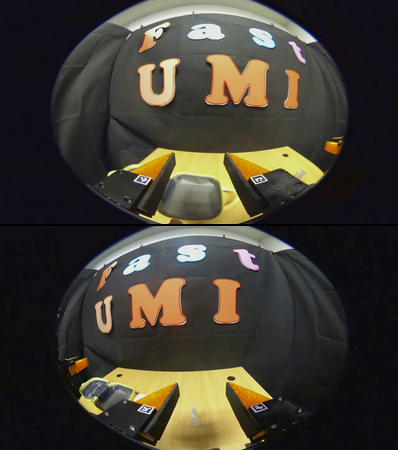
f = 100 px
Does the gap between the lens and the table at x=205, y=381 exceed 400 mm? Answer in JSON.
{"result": true}
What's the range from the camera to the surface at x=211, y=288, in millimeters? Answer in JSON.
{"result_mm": 498}
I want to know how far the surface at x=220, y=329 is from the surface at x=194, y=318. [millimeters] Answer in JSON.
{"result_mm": 169}
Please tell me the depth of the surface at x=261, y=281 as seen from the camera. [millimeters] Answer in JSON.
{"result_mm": 497}
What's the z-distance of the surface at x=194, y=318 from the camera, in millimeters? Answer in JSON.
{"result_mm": 544}
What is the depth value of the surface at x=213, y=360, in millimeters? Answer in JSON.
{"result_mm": 637}
